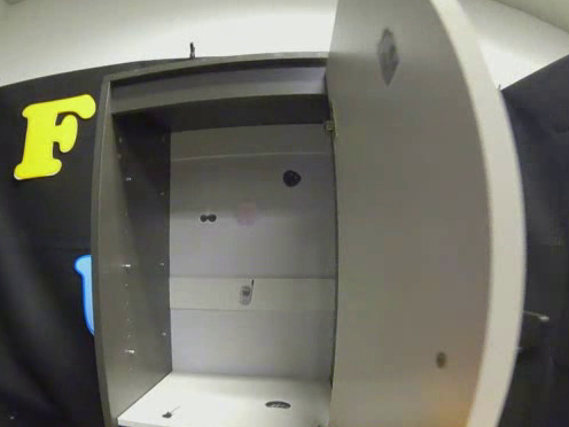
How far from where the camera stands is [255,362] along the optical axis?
0.69 meters

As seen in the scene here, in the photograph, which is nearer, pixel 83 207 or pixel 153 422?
pixel 153 422

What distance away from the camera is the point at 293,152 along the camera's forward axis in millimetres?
747

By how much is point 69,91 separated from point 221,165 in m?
0.57

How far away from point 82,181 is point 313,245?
0.61 m

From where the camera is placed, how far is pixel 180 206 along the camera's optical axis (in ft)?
2.37

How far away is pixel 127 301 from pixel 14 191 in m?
0.64

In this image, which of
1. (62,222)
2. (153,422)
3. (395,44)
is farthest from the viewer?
(62,222)

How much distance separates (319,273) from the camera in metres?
0.72

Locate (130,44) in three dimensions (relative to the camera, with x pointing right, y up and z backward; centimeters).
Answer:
(-42.4, 60.2, -93.0)

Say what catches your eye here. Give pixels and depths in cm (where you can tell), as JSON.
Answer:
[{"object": "door", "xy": [419, 241]}, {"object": "cabinet", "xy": [231, 253], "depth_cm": 71.7}]

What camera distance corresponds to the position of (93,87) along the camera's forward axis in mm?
873

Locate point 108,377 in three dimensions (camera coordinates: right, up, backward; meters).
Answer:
(-0.239, -0.252, -0.415)

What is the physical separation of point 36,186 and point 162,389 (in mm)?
703

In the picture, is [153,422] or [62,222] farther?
[62,222]

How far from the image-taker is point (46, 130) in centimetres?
84.9

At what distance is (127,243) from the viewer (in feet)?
1.71

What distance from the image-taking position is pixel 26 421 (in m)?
0.72
